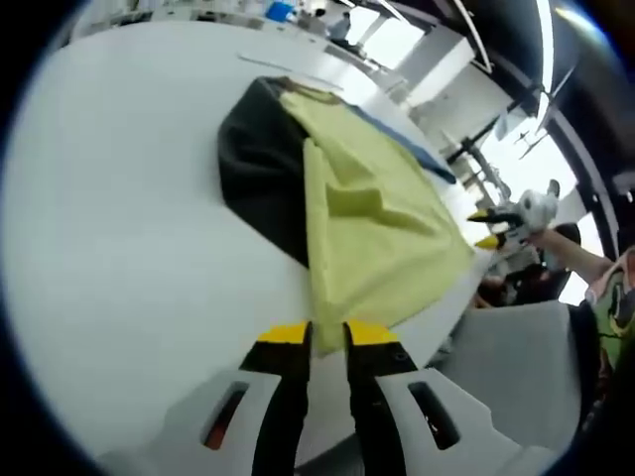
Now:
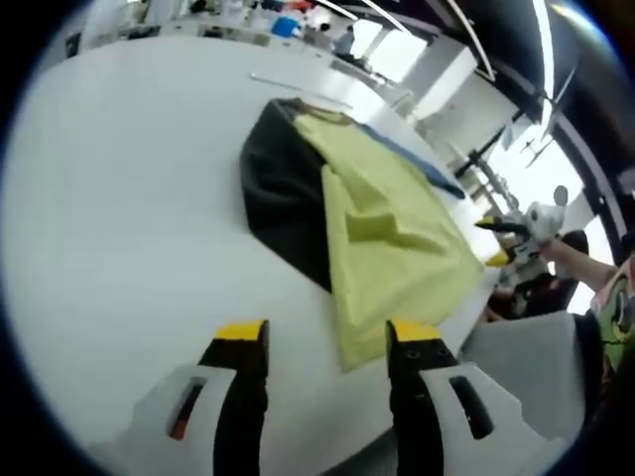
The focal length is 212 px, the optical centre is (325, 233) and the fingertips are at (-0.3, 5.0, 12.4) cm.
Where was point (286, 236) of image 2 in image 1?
[262, 207]
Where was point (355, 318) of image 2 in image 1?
[333, 297]
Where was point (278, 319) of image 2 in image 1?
[256, 298]
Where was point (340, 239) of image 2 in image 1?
[320, 212]
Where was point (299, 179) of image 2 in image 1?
[280, 151]
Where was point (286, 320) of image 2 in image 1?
[263, 298]
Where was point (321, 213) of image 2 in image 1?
[301, 185]
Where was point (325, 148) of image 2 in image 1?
[309, 122]
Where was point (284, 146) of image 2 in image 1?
[269, 122]
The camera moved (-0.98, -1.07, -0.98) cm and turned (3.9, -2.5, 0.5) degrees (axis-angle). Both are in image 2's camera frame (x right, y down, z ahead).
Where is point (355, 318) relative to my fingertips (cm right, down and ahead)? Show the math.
Same point in image 1: (333, 297)
Lens distortion: too large to triangulate
Depth: about 15.2 cm
Right of the camera: about 2.3 cm
Down from the camera: about 6.5 cm
From the fingertips = (right, down, depth) - fingertips = (2.3, 6.5, 15.2) - (-0.3, 5.0, 12.4) = (2.6, 1.5, 2.8) cm
Between the fingers? no
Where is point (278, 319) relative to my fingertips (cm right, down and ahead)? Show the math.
Same point in image 1: (256, 298)
Lens distortion: too large to triangulate
Depth: about 13.2 cm
Right of the camera: about -3.2 cm
Down from the camera: about 5.8 cm
From the fingertips = (right, down, depth) - fingertips = (-3.2, 5.8, 13.2) - (-0.3, 5.0, 12.4) = (-2.9, 0.8, 0.8) cm
Between the fingers? maybe
